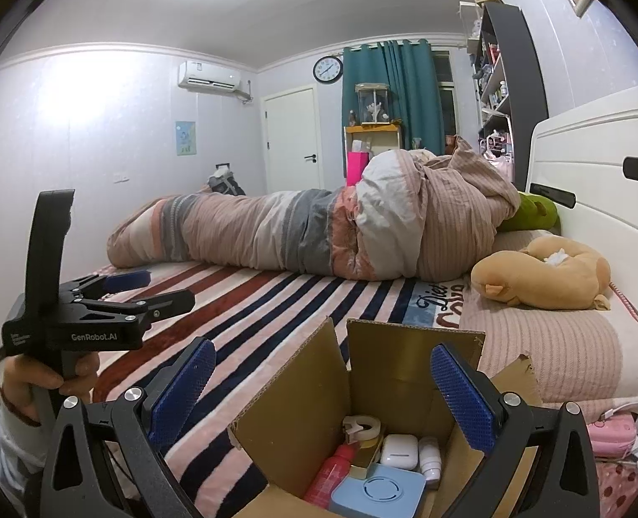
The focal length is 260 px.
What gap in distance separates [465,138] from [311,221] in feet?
8.60

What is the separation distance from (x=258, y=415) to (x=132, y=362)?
43.0cm

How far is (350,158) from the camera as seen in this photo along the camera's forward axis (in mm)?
2638

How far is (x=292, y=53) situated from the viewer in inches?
106.02

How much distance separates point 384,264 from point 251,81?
3674 millimetres

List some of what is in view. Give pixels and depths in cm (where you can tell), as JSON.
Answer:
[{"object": "red bottle", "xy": [332, 472], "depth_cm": 19.4}, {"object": "small white bottle", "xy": [429, 457], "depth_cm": 20.5}, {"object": "pink pouch", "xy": [614, 434]}, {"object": "tape dispenser", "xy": [362, 426], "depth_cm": 24.8}, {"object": "open cardboard box", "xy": [388, 350], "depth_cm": 22.5}, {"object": "white earbud case", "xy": [399, 445], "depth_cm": 22.8}]

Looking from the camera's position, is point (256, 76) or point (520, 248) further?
point (256, 76)

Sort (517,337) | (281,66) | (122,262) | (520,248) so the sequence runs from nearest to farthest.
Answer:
(517,337), (520,248), (122,262), (281,66)

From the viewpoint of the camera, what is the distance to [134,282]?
0.748 feet

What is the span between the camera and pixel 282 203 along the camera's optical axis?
78.7 centimetres

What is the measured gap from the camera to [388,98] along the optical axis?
240.9cm

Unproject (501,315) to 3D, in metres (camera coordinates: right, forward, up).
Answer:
(0.309, 0.350, -0.092)

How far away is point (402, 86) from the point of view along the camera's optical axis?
2337 mm

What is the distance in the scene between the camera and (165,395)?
68mm

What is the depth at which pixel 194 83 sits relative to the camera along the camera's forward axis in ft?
7.21

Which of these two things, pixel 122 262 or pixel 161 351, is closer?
pixel 161 351

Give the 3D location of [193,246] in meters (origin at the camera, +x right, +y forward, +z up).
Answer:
(-0.457, 0.867, 0.050)

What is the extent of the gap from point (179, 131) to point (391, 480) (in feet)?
10.23
